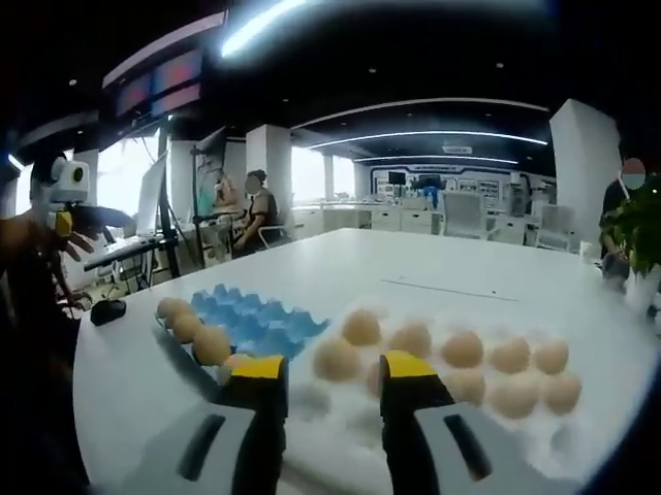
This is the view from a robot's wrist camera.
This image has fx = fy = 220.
Operator: Depth-wise, which is further back, the blue egg tray at (251, 319) or the eggs at (339, 359)? Tell me briefly.
Robot: The blue egg tray, I'd say.
Operator: From the camera, how far is the white tray at (341, 419)? Tell me briefly.
Robot: About 11.8 cm from the camera.
Operator: what's the real distance the spot at pixel (243, 254) to the eggs at (339, 359)
Tell me briefly.
Robot: Somewhere around 202.9 cm.
Operator: Depth estimate for the spot at pixel (243, 254), please. Tell me briefly.
Robot: About 198.9 cm from the camera.
Operator: Compare the depth of the spot at pixel (169, 309) and the spot at pixel (286, 241). Which is farther? Tell me briefly.
Robot: The spot at pixel (286, 241) is deeper.
Operator: what depth is the spot at pixel (280, 261) at
Tell me briefly.
Robot: Maybe 59.6 cm.
Operator: From the spot at pixel (426, 120), how far is the blue egg tray at (251, 319)? Tell me briefly.
Robot: 487.9 cm
Operator: From where the camera is, is the spot at pixel (268, 202) the more distant one compared to the spot at pixel (426, 120)?
Robot: Nope
